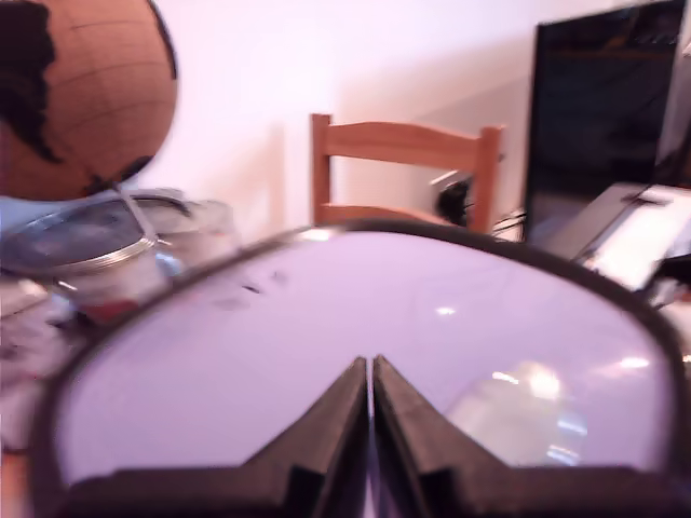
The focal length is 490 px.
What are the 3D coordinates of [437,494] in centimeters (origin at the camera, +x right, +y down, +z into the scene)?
(1.1, 3.0, 6.3)

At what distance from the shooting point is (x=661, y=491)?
53mm

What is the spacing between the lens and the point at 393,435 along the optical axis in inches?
3.67

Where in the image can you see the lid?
[433, 325]

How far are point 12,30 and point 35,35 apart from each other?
17 mm

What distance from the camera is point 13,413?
0.493m

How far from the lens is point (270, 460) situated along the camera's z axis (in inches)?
3.18

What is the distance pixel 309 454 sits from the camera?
83 mm

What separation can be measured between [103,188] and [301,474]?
522 mm

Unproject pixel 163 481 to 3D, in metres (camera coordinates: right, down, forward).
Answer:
(-0.021, 0.026, 0.057)

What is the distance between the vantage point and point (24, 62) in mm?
412

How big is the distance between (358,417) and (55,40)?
45.9 cm

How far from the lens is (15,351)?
0.488 metres

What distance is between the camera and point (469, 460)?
79 millimetres

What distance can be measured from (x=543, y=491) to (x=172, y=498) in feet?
0.133
